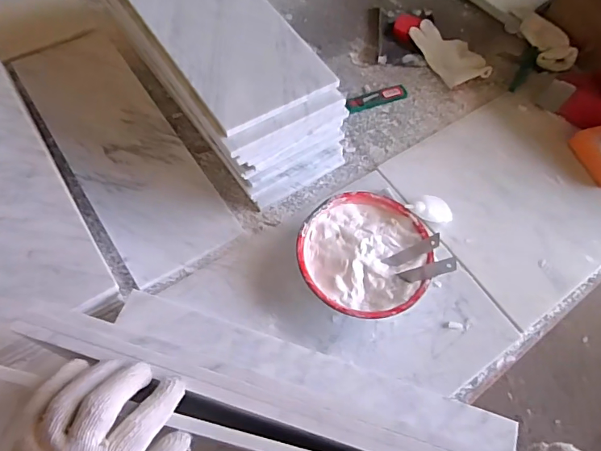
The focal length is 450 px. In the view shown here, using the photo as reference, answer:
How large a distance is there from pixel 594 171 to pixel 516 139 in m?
0.126

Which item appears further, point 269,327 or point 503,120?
point 503,120

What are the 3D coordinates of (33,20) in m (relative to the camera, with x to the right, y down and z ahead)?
(-0.456, -0.350, 0.797)

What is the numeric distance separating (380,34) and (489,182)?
0.358 metres

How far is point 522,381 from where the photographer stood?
52.47 inches

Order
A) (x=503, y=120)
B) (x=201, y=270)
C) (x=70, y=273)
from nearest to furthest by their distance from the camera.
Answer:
(x=70, y=273), (x=201, y=270), (x=503, y=120)

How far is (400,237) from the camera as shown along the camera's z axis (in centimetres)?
58.4

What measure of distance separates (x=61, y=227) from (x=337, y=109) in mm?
367

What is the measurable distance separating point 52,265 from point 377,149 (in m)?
0.477

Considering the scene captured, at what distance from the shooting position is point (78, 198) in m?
0.637

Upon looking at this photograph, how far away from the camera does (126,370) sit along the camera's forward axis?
1.052 ft

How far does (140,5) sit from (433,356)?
22.44 inches

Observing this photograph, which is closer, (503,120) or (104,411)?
(104,411)

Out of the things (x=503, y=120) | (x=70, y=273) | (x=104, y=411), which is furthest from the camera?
(x=503, y=120)

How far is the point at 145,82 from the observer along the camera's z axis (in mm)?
753

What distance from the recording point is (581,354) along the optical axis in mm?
1374

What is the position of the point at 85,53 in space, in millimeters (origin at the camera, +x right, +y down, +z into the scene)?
(-361, -289, 780)

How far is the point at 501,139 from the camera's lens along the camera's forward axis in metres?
0.736

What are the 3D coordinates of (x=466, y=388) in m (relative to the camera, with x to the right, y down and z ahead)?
(0.205, 0.201, 0.544)

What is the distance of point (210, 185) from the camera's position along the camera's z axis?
657 mm

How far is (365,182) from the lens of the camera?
2.189 feet

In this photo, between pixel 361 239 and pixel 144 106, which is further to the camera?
pixel 144 106

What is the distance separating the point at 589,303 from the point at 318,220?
1.315 meters
